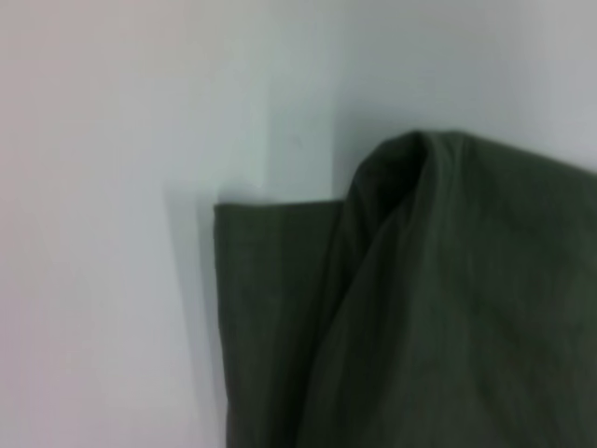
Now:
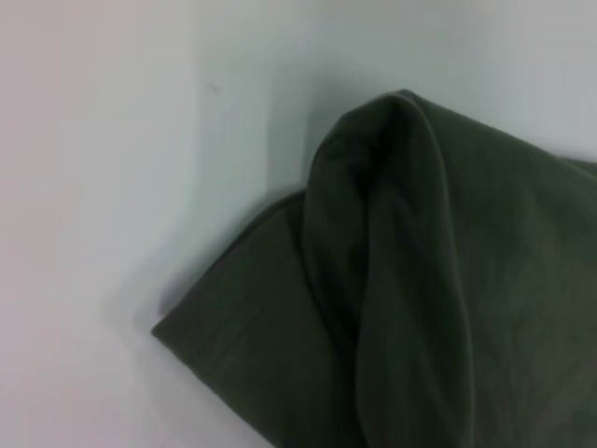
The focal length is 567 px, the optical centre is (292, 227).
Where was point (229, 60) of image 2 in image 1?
[312, 116]
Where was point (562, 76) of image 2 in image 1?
out of view
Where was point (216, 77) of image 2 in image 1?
[302, 130]
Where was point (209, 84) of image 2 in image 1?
[297, 137]
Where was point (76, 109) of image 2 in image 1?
[198, 165]
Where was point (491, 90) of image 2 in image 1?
[538, 122]
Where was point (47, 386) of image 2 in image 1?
[187, 386]
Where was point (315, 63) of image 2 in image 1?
[381, 112]
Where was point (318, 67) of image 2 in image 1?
[384, 115]
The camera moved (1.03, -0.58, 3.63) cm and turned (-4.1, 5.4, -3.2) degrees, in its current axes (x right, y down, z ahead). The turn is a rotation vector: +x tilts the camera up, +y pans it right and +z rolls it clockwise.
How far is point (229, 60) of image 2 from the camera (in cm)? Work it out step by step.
Match in image 1: (312, 116)
Lens distortion: small
With the camera's turn undone = (312, 116) rotated by (4.1, -5.4, 3.2) degrees = (266, 73)
Disparity in x = 266 − 229 = 37 px
Pixels from centre = 266 − 292 = -26 px
Depth = (focal length × move right − pixels from centre × move ahead) / disparity = (567 × 1.03 − (-26) × 3.63) / 37 = (584.01 − (-94.38)) / 37 = 678.39 / 37 = 18.3 cm
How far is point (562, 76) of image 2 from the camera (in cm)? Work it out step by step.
Match in image 1: out of view, so can't triangulate
Depth by eye ≈ 28.5 cm
